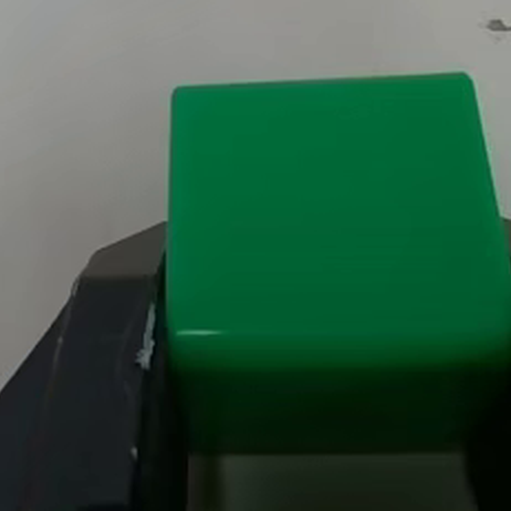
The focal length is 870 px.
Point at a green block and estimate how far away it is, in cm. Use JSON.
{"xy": [346, 319], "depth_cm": 6.9}
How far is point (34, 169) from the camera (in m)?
0.117
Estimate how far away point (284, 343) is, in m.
0.068
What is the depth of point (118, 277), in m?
0.075
